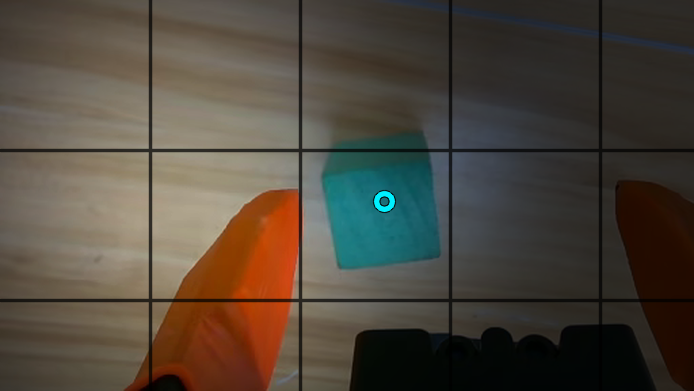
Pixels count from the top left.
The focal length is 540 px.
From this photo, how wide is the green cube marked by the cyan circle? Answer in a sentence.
Measured across, the green cube marked by the cyan circle comes to 0.039 meters.
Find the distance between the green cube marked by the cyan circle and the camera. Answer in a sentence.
The green cube marked by the cyan circle appears at a camera distance of 0.197 meters.
